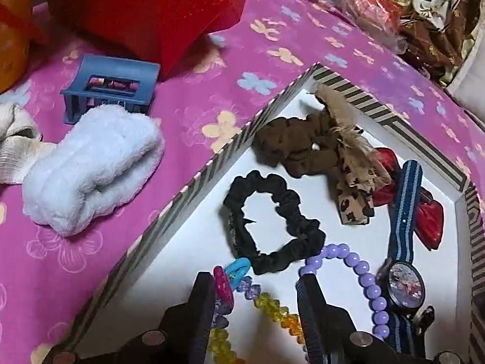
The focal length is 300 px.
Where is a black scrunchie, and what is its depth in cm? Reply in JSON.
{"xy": [308, 238], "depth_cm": 18.0}
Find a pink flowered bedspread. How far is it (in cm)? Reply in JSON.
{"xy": [20, 305], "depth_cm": 10.8}
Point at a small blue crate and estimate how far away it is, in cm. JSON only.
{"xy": [104, 79], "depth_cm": 18.9}
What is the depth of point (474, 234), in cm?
23.5
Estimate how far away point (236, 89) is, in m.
0.26
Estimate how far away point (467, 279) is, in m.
0.21
